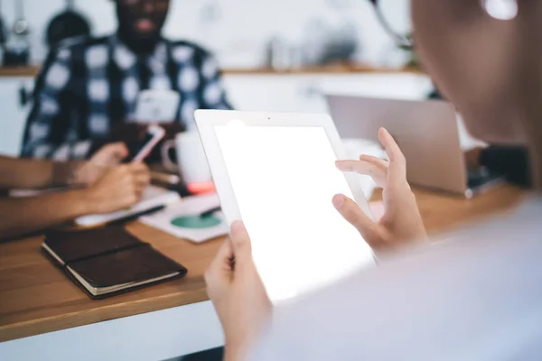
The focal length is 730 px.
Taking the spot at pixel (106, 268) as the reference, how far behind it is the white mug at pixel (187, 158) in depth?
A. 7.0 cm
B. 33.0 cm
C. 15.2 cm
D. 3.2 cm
B
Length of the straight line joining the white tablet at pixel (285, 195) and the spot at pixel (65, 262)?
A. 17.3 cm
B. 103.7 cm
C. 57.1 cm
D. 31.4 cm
D
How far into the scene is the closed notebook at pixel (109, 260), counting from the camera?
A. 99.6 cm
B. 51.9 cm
A
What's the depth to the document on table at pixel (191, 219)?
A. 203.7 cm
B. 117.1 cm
B
